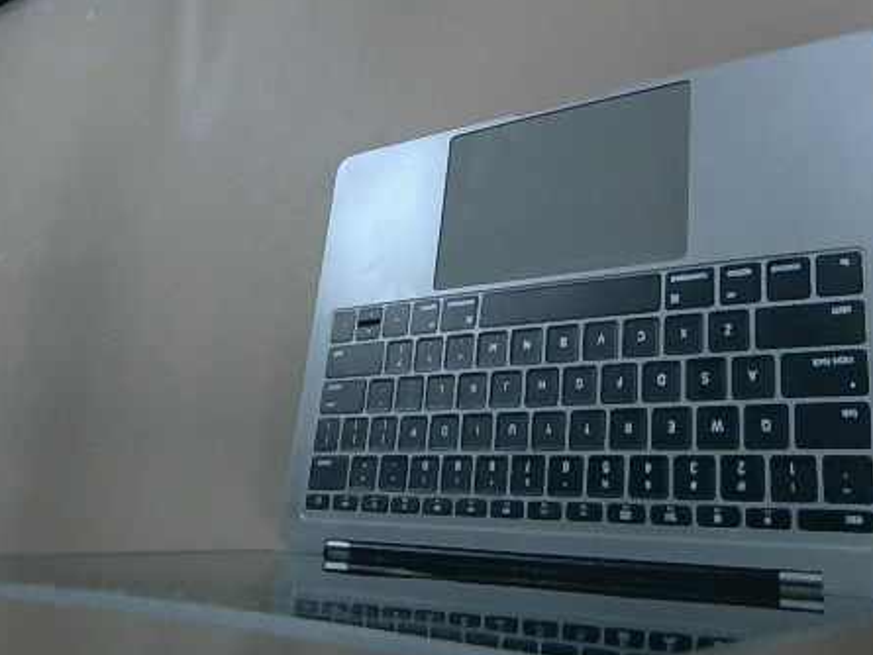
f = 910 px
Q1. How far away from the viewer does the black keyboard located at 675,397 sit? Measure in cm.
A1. 35.9 centimetres.

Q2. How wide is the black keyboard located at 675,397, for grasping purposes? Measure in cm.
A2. 10.2 centimetres.

